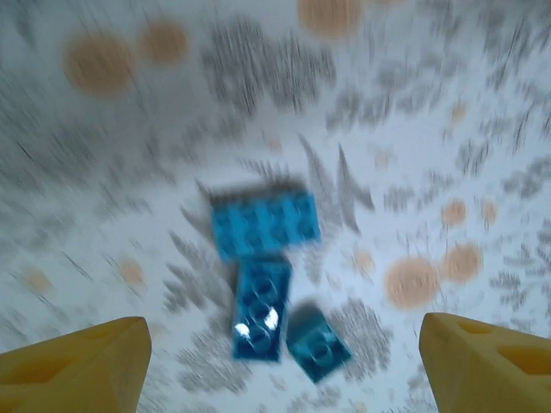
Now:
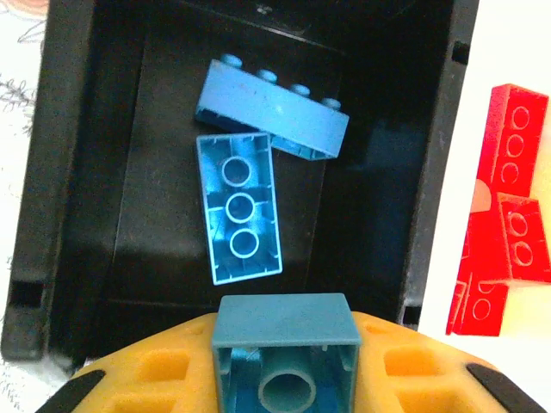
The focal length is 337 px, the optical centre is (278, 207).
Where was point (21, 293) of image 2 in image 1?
moved
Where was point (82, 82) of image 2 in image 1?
moved
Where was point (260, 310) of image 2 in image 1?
moved
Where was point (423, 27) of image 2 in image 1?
out of view
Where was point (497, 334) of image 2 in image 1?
out of view
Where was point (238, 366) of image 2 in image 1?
moved
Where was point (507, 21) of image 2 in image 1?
out of view
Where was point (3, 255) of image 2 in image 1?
out of view
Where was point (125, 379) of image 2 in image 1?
on the gripper
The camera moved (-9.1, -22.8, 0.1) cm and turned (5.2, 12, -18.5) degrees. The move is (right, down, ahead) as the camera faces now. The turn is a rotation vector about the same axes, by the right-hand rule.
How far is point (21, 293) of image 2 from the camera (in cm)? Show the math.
Match in image 1: it moved, so can't triangulate
Depth by eye ≈ 8.1 cm
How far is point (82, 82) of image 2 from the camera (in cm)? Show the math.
Match in image 1: it moved, so can't triangulate
Depth by eye ≈ 8.1 cm
